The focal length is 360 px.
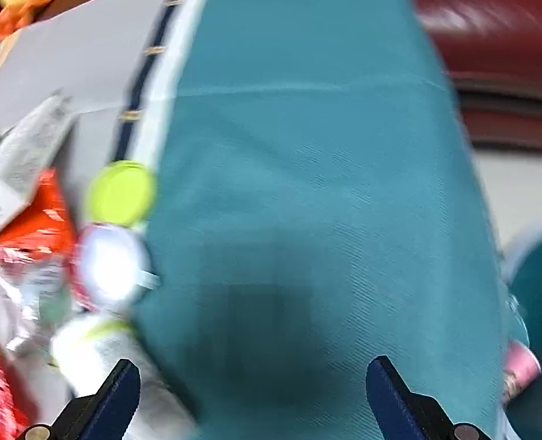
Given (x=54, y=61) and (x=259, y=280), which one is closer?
(x=259, y=280)

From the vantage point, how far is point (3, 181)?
0.612ft

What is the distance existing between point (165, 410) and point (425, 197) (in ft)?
0.65

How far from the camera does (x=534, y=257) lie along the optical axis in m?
0.28

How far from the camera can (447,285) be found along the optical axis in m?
0.19

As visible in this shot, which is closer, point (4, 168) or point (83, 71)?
point (4, 168)

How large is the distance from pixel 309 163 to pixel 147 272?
0.13m

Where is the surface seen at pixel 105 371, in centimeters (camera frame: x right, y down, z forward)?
(-9.0, 8.0, 16.4)

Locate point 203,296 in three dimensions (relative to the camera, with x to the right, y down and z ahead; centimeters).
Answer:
(-4.2, 4.8, 21.6)

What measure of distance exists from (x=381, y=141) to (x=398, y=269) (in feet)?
0.29

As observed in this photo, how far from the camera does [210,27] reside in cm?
31.6

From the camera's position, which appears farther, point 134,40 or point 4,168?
point 134,40

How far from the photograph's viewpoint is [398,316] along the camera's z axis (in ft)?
0.61

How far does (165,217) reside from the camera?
242mm

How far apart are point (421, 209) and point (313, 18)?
21.0 centimetres

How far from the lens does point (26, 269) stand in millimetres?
210

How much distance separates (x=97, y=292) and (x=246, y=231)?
10.6 centimetres

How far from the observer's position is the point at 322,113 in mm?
251

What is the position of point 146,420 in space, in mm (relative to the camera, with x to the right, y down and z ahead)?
(-65, 103, 155)

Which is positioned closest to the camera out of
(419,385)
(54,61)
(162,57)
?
(419,385)

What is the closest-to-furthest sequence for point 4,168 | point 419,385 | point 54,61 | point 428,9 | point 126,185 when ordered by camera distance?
point 419,385
point 4,168
point 126,185
point 54,61
point 428,9

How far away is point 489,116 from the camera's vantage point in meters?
0.54

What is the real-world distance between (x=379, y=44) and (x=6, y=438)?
0.44 m
